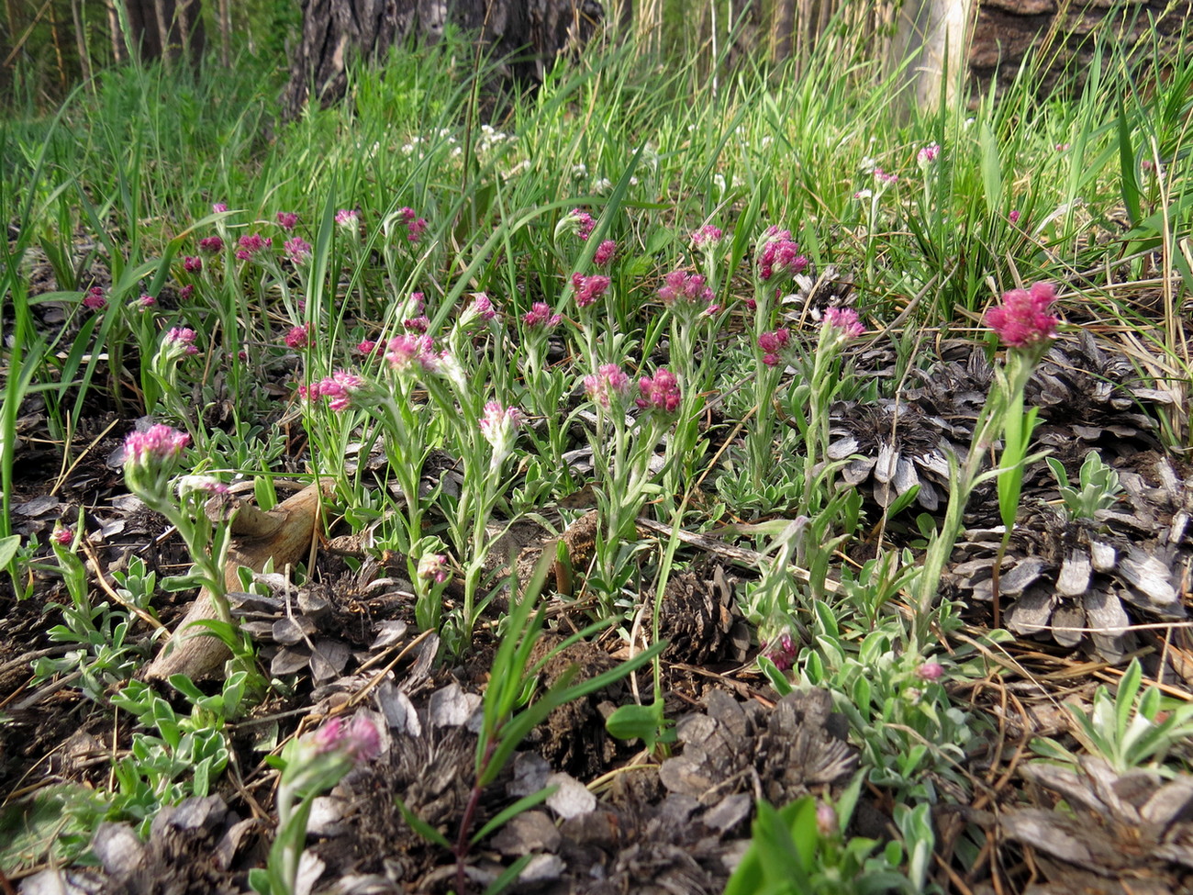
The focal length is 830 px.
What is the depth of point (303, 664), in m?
0.292
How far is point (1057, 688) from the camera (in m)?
0.290
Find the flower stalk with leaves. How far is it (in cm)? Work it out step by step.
Pixel: (993, 422)
Opposite edges: (925, 641), (1042, 283)
Span in the image = √((1042 - 925)² + (641 - 283)²) = 377 px
Real span ≈ 11.4 cm
Distance = focal length · real span / span in the image = 830 · 11.4 / 377 = 25.1 cm
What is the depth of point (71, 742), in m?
0.284
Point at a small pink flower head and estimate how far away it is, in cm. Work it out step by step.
Pixel: (1025, 317)
Opposite edges: (997, 333), (1054, 297)
Span in the image = √((1054 - 997)² + (333 - 297)²) = 67 px
Real span ≈ 1.9 cm
Distance = focal length · real span / span in the image = 830 · 1.9 / 67 = 23.5 cm
